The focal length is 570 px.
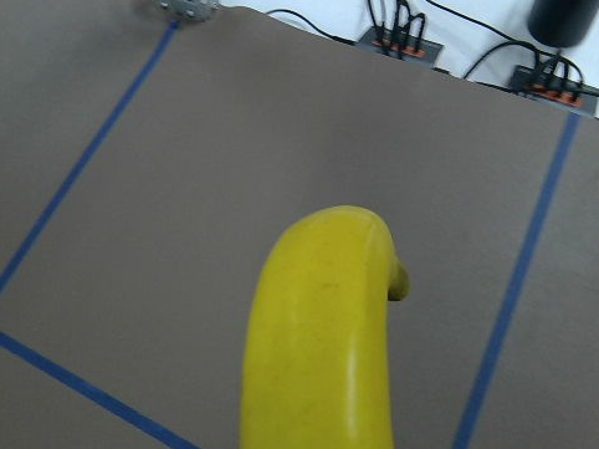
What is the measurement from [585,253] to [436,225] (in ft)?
0.381

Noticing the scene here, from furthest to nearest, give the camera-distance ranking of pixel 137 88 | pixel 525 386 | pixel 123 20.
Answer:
pixel 123 20 → pixel 137 88 → pixel 525 386

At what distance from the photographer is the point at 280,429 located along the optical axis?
0.100 m

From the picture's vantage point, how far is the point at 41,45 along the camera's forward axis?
599mm

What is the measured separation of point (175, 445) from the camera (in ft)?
1.415

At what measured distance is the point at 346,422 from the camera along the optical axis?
3.81 inches

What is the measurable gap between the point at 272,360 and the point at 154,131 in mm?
472

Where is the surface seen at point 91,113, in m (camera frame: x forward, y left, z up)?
(0.559, 0.208, 0.110)

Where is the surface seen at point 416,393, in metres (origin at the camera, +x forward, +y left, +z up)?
(0.435, -0.086, -0.125)

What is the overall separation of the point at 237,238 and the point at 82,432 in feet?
0.637

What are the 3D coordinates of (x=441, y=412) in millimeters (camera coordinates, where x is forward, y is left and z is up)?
(429, -103, -136)

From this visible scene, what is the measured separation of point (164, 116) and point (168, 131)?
0.018 metres

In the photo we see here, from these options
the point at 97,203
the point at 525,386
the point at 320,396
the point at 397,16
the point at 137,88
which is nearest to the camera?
the point at 320,396

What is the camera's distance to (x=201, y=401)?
1.453 ft

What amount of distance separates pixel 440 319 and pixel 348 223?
1.152ft

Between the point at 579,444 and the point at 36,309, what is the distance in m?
0.431

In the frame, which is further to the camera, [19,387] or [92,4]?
[92,4]

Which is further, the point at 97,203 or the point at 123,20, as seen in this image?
the point at 123,20

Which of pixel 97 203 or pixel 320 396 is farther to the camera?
pixel 97 203

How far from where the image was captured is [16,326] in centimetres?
47.7

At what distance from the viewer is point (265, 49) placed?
0.572 m

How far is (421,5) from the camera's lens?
28.08 inches

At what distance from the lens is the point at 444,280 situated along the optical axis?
46.7cm
